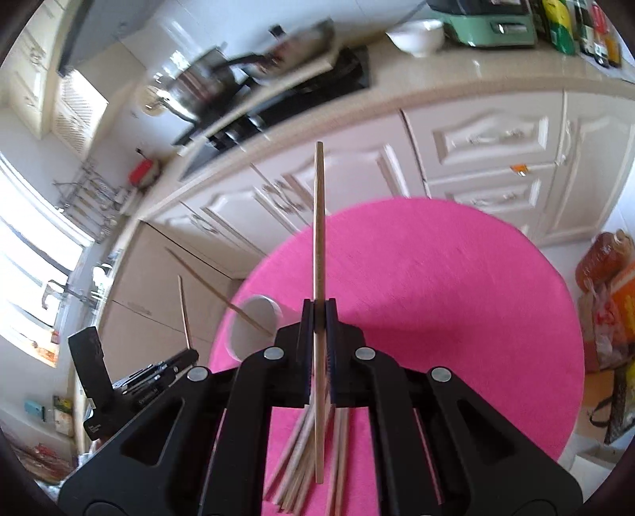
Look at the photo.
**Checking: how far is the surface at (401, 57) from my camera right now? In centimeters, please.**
48.1

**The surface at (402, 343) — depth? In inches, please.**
10.3

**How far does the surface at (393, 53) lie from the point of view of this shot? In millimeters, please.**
516

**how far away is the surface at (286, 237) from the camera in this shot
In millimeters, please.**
942

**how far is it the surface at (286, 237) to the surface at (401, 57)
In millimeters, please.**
741

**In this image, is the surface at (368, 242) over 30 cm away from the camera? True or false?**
true

